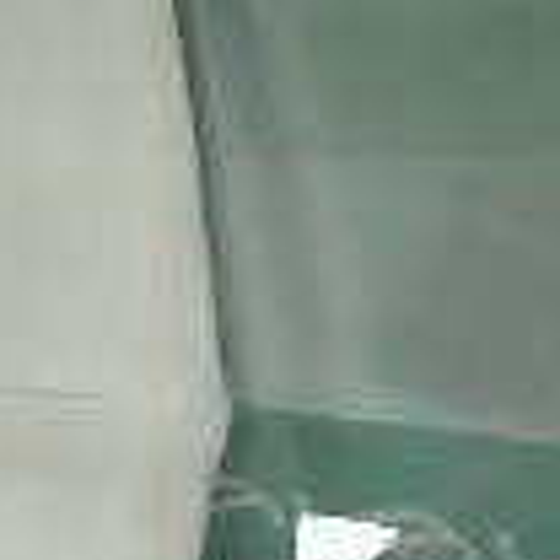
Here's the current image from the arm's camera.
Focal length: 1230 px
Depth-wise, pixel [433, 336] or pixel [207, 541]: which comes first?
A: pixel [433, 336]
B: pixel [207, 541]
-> A: pixel [433, 336]
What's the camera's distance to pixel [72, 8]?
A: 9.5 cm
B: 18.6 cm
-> B: 18.6 cm
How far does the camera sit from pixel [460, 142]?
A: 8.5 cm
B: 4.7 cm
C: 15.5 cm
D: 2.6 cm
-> C: 15.5 cm
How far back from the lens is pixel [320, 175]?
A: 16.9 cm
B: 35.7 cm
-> A: 16.9 cm
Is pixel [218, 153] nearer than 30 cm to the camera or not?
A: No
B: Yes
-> B: Yes
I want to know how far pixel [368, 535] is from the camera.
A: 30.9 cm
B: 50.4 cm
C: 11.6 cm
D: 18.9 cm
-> D: 18.9 cm
